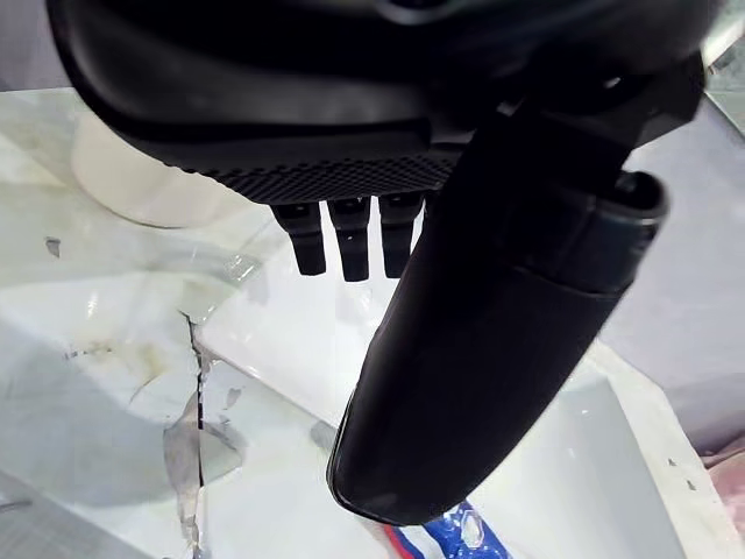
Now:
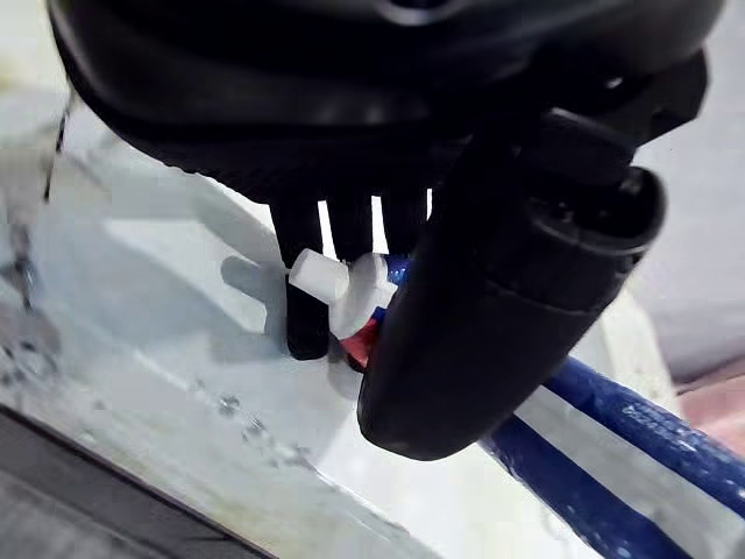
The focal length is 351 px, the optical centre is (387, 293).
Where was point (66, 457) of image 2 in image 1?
out of view
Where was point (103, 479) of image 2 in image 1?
out of view
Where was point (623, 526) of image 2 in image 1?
out of view
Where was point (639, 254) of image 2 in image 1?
on the gripper
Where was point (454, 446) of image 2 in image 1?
on the gripper
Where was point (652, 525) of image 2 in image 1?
out of view
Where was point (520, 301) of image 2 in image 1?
on the gripper
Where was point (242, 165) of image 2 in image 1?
on the gripper
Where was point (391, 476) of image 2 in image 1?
out of view
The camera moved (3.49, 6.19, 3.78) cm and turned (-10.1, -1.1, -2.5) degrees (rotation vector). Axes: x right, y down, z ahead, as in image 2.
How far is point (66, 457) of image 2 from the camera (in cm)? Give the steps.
Match in image 1: out of view, so can't triangulate
Depth by eye: about 12.2 cm
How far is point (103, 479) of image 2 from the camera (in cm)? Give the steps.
Match in image 1: out of view, so can't triangulate
Depth by eye: about 12.8 cm
